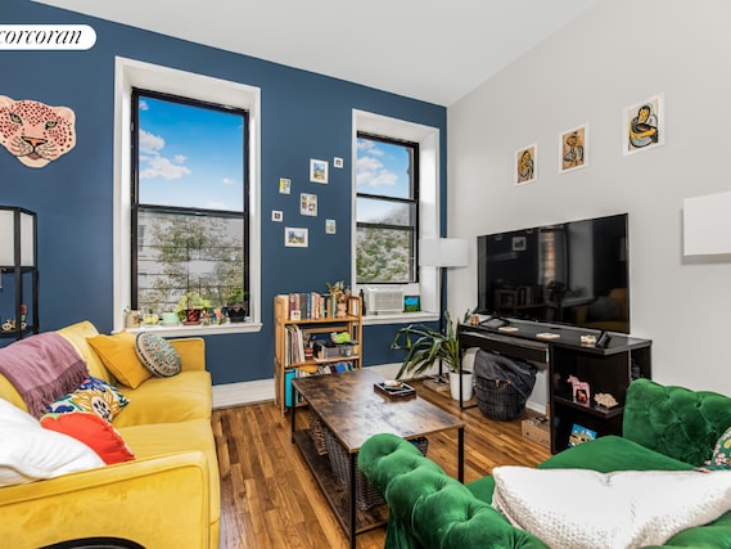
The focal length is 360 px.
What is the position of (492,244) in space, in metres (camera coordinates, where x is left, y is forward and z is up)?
(-1.12, 3.18, 0.26)

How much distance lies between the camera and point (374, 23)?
9.13ft

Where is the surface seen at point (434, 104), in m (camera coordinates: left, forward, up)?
(-0.78, 4.05, 1.90)

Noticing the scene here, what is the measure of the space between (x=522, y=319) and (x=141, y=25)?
3.76m

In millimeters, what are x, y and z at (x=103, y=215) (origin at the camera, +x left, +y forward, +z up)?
(1972, 2728, 444)

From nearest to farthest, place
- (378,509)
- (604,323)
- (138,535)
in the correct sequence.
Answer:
(138,535)
(378,509)
(604,323)

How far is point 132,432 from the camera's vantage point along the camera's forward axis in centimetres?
167

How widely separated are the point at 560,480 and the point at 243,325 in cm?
283

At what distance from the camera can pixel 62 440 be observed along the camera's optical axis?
3.31 ft

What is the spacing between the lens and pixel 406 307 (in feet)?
13.2

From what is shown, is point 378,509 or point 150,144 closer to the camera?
point 378,509

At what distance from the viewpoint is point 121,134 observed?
279 cm

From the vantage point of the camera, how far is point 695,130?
6.75 feet

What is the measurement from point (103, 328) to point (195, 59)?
89.9 inches

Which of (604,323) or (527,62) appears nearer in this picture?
(604,323)

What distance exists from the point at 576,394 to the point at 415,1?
2.90 m

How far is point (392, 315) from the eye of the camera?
3.82m

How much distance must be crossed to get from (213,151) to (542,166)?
2.92 meters

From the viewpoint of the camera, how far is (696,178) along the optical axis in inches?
80.7

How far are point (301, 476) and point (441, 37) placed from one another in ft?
11.0

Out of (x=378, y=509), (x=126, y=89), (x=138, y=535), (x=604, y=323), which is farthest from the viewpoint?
(x=126, y=89)

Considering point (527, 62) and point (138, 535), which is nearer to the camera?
point (138, 535)

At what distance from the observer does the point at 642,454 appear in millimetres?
1357
